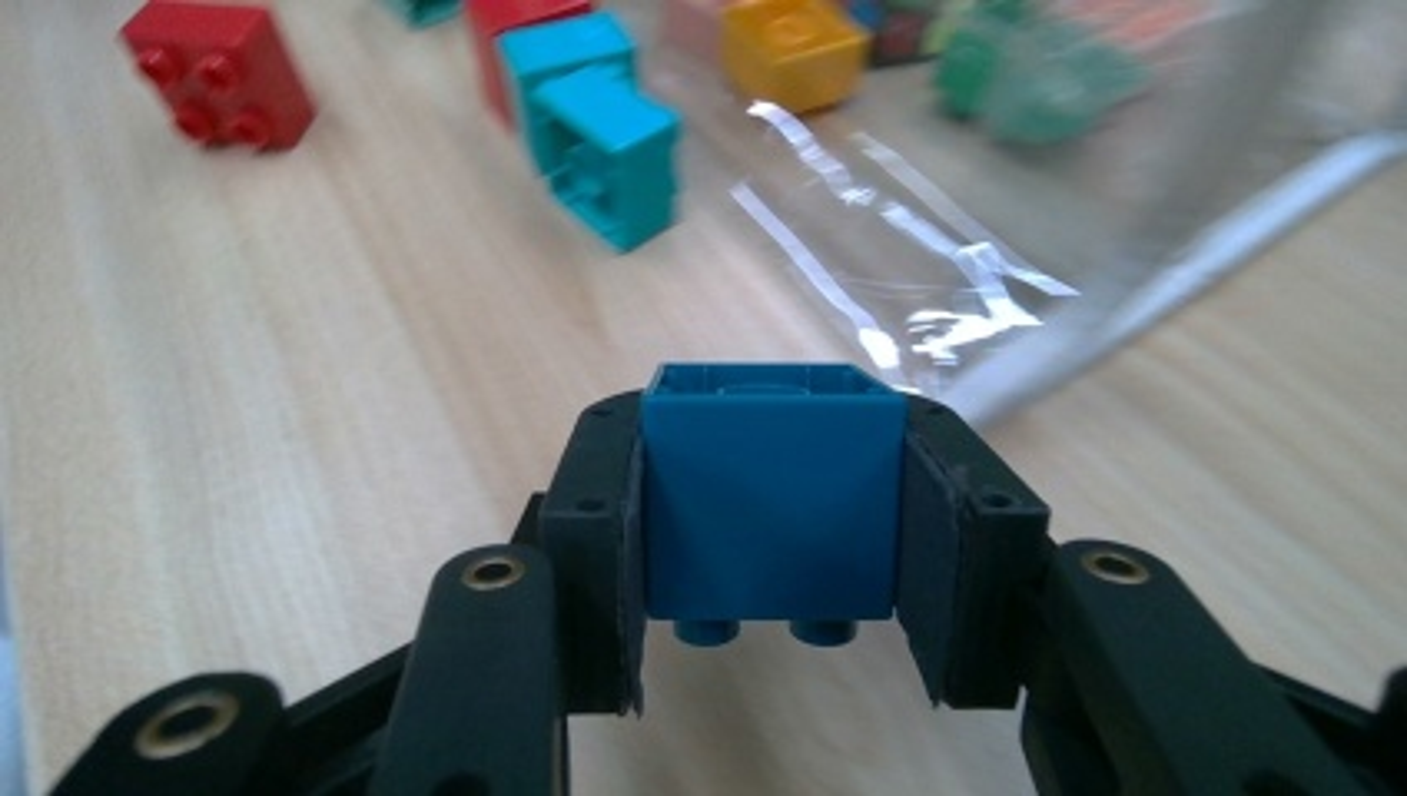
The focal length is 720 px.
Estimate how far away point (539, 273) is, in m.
0.181
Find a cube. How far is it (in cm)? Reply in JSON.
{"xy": [794, 41], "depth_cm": 20.8}
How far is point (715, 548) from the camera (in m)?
0.084
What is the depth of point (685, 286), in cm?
18.0
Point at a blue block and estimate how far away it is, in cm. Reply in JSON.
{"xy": [774, 439], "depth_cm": 8.2}
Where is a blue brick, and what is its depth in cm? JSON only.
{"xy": [545, 51], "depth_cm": 18.0}
